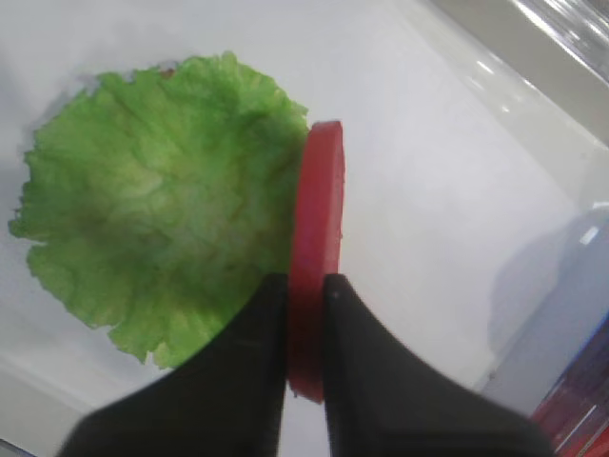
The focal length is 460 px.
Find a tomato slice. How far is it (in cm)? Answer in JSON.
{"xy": [316, 248], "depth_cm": 10.7}
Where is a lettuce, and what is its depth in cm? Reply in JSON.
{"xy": [159, 192], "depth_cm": 17.6}
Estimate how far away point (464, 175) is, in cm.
20.7
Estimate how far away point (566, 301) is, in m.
0.218
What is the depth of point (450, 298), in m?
0.217
